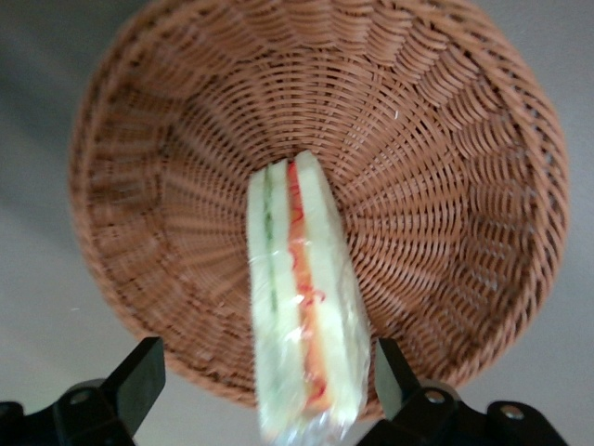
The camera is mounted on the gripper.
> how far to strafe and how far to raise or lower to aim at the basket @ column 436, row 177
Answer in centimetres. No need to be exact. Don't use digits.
Ten centimetres to the right, seven centimetres up.
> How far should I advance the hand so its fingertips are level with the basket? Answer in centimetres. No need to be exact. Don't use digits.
Seven centimetres.
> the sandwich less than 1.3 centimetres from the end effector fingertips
No.
